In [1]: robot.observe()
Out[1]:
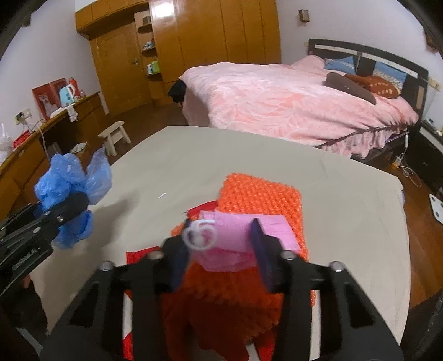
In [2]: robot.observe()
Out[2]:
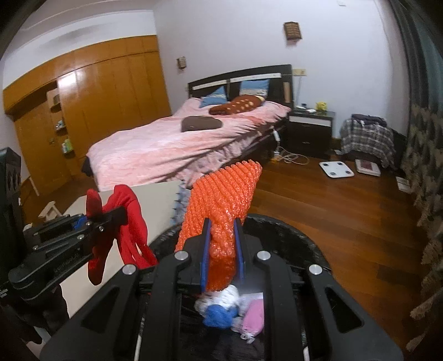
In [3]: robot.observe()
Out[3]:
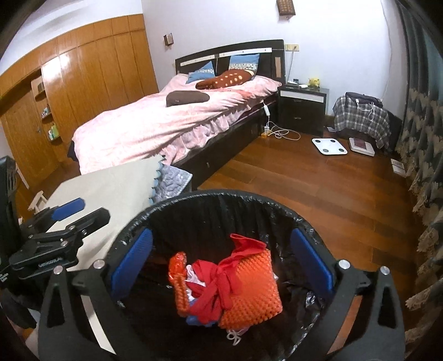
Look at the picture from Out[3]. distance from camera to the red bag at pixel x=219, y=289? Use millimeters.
242 mm or so.
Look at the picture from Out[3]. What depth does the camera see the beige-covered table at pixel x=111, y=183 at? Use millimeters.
Estimated at 436 mm.
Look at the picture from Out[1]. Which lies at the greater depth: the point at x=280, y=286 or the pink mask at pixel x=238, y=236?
I think the pink mask at pixel x=238, y=236.
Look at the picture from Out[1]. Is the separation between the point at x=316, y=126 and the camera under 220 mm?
No
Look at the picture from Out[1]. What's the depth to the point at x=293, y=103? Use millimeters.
Somewhere near 480 mm.
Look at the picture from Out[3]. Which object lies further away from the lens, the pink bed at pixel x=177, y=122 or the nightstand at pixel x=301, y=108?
I'd go with the nightstand.
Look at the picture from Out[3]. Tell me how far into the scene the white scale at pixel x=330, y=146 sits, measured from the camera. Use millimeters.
I'd estimate 1302 mm.
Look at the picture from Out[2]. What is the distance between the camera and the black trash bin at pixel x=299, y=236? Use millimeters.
294 mm or so.
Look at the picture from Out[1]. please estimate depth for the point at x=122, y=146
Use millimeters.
I'd estimate 1590 mm.
